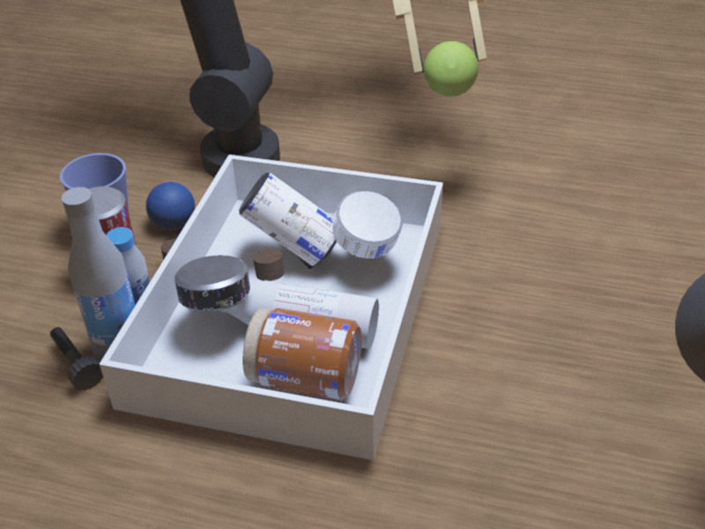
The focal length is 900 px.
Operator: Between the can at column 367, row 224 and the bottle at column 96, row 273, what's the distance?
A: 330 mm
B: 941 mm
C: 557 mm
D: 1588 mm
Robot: A
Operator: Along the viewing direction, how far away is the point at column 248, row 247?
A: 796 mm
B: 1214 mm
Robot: B
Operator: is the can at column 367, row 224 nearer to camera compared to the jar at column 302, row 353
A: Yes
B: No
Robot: B
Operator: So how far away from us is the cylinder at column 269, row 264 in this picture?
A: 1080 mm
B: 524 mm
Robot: A
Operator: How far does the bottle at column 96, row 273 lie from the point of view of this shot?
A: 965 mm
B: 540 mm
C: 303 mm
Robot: A
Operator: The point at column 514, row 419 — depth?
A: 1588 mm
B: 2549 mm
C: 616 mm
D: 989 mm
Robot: D
